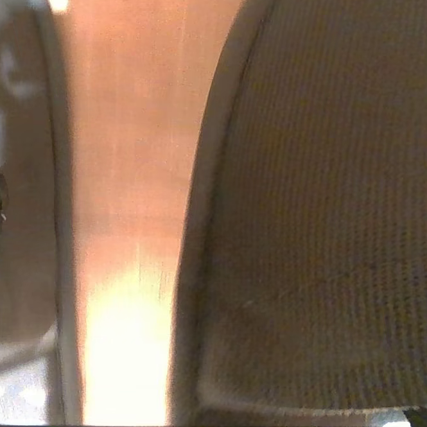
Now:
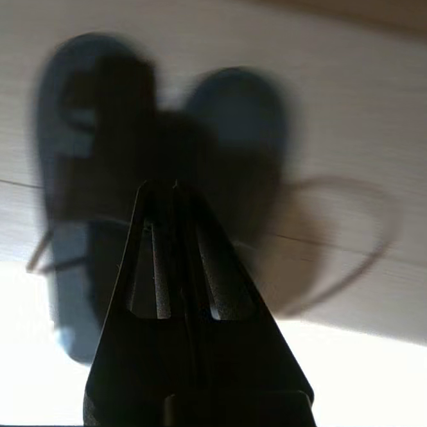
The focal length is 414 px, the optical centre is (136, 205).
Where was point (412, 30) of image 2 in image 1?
out of view
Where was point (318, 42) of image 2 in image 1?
out of view
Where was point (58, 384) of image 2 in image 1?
out of view
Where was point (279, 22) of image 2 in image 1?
out of view
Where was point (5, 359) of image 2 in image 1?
out of view
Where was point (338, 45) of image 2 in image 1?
out of view
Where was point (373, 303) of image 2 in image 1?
out of view
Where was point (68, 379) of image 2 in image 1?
out of view
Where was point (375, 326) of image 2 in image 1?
out of view
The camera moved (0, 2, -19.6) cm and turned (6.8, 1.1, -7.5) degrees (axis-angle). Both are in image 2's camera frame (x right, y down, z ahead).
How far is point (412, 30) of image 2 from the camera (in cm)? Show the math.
Match in image 1: out of view, so can't triangulate
Depth by eye ≈ 34.9 cm
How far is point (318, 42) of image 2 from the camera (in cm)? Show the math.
Match in image 1: out of view, so can't triangulate
Depth by eye ≈ 34.7 cm
